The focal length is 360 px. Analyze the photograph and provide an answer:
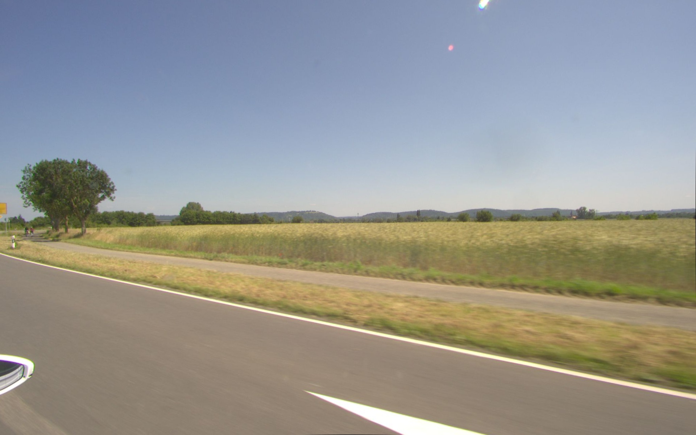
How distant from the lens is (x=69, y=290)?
28.0 ft

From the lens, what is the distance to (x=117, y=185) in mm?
45156

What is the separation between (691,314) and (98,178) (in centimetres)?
5408

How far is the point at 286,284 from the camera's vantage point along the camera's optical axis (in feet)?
30.7

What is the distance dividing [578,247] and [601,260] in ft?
2.56

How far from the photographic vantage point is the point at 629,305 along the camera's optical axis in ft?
24.8

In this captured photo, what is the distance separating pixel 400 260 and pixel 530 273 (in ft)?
14.3

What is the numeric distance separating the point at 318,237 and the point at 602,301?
10359 millimetres

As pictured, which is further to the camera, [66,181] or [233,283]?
[66,181]

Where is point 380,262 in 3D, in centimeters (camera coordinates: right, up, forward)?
(125, -145, 1390)

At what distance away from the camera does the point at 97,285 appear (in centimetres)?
933

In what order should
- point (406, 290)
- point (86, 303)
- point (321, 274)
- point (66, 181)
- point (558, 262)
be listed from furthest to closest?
point (66, 181) → point (321, 274) → point (558, 262) → point (406, 290) → point (86, 303)

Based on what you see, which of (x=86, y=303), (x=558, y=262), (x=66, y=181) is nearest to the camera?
(x=86, y=303)

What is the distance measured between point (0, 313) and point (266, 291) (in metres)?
4.64

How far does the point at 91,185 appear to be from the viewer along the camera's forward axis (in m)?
42.6

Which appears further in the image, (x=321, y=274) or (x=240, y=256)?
(x=240, y=256)

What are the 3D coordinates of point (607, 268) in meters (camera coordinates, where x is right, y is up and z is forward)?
(7.06, -1.16, 9.68)

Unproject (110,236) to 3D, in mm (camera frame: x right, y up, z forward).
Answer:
(-24094, -1209, 36074)

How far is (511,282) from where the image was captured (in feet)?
31.2

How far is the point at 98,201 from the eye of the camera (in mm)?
42504

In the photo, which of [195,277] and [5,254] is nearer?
[195,277]

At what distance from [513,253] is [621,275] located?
313 cm

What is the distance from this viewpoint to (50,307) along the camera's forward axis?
22.1 feet
